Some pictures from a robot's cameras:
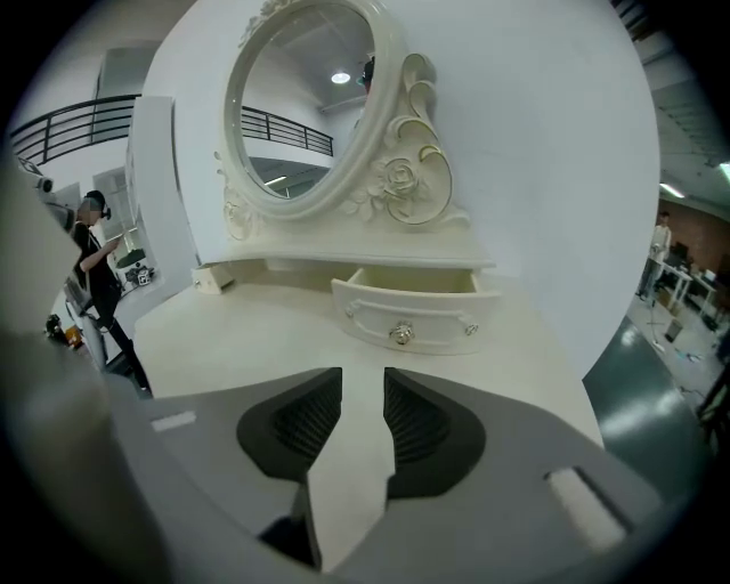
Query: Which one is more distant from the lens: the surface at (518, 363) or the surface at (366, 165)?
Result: The surface at (366, 165).
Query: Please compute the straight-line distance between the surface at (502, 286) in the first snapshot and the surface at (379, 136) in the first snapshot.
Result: 0.341 m.
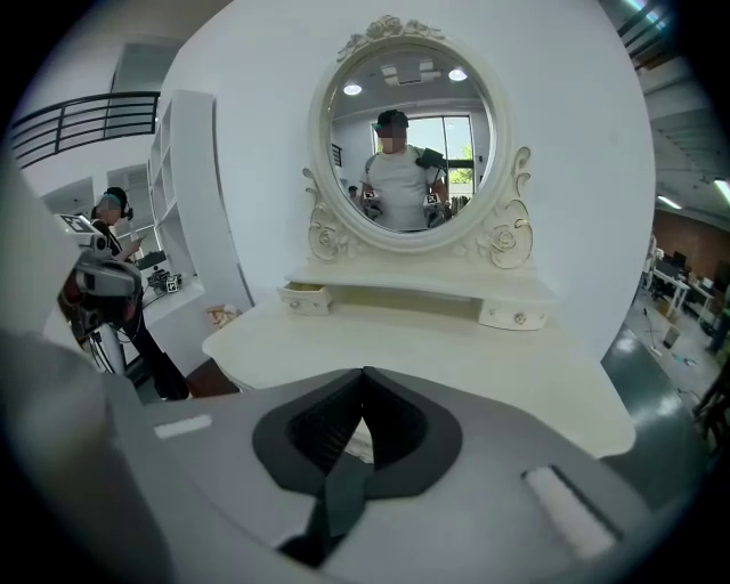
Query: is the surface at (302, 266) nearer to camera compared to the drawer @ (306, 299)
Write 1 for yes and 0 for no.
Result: 0
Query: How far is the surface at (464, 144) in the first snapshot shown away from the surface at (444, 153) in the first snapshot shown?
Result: 0.044 m.
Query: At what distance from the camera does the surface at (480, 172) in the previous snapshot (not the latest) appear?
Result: 0.221 m.
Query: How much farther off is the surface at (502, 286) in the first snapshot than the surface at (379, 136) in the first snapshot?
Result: 0.035 m.
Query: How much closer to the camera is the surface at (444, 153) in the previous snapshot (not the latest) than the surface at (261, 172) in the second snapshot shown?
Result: 0.362 m.
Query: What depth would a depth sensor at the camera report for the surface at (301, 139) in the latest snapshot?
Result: 0.452 m.
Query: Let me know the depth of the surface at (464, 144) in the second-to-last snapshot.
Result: 0.208 m.
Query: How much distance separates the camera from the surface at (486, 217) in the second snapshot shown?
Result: 0.349 m.
